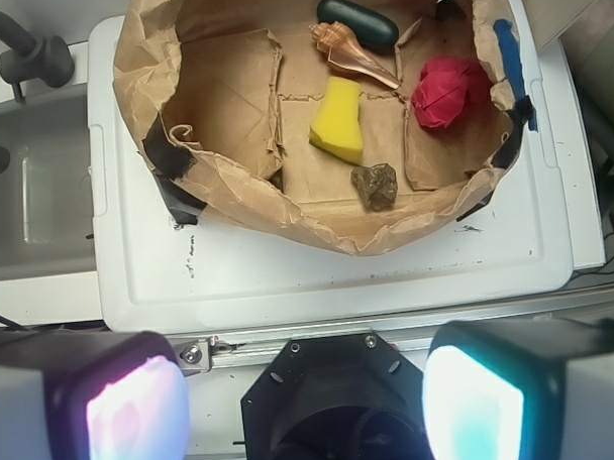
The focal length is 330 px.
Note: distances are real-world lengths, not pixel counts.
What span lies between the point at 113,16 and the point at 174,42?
175mm

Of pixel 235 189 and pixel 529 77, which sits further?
pixel 529 77

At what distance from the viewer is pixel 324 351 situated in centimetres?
26.6

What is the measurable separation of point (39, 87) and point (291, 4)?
0.265 meters

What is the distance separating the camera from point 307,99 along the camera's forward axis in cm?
28.8

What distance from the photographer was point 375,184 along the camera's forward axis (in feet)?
0.852

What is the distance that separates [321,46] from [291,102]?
5.1 centimetres

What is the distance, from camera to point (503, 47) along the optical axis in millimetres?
179

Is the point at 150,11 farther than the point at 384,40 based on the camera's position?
No

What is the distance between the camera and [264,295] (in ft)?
0.923

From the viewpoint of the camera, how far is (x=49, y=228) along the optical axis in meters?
0.361

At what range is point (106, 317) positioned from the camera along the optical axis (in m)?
0.277

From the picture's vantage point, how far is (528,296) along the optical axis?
0.290m

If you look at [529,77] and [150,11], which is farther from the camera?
[529,77]

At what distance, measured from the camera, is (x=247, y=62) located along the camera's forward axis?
0.947ft

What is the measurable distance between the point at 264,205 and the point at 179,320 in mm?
171

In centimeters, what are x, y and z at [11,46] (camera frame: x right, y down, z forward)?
(-26.2, -16.4, 25.7)

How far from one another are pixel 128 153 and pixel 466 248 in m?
0.307

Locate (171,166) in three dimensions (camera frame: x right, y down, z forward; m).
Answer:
(-0.070, -0.033, 0.168)

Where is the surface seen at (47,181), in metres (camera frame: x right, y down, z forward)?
(-0.306, -0.058, 0.366)

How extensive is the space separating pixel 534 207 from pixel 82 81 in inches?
17.61
